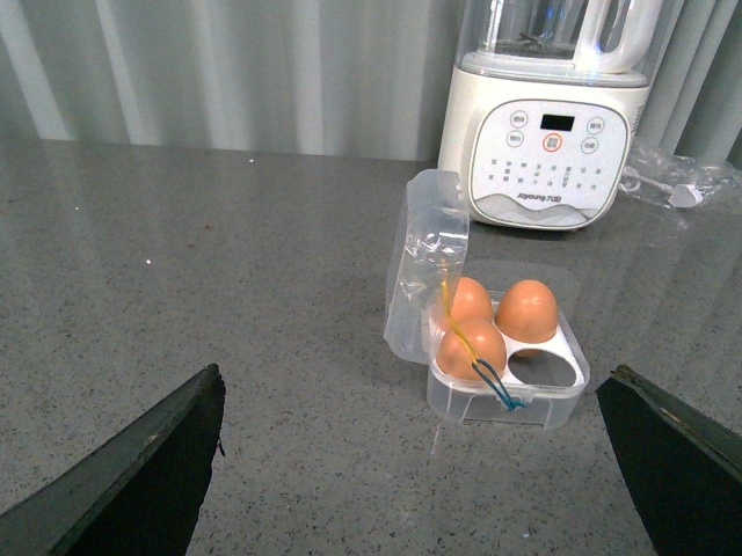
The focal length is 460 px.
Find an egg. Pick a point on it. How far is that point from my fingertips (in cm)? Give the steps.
Where the fingertips would meet: at (411, 382), depth ≈ 10.2 cm
Egg: at (526, 317), depth ≈ 31.0 cm
Ahead = object depth - fingertip depth = 31.0 - 10.2 = 20.8 cm
Right of the fingertips ≈ 9.6 cm
Down from the fingertips ≈ 0.1 cm
Total distance = sqrt(ahead^2 + right^2 + down^2) = sqrt(20.8^2 + 9.6^2 + 0.1^2) = 22.9 cm
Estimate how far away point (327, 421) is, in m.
0.292
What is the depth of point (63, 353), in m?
0.333
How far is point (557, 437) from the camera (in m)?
0.290
